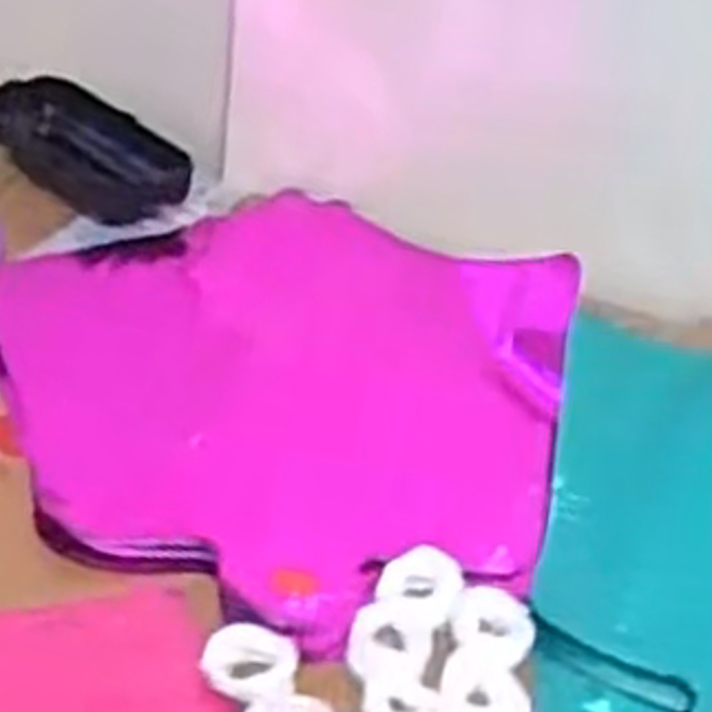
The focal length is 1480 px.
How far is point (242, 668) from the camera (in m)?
0.425
